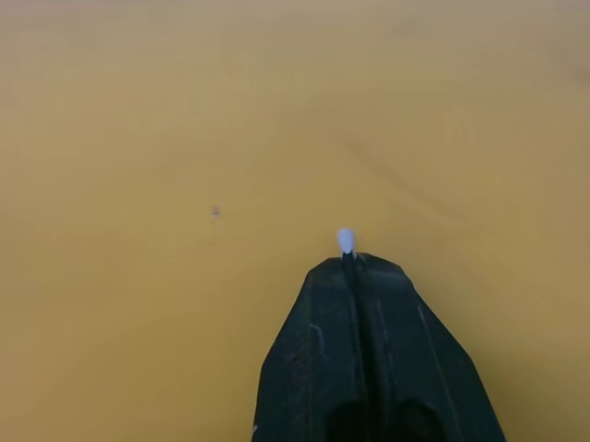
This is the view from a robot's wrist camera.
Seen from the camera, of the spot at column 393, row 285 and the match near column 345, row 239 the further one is the match near column 345, row 239.
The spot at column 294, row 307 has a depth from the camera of 2.9 inches.
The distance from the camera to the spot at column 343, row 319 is 2.7 inches.
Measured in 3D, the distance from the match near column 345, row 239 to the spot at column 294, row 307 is 1.5 inches.
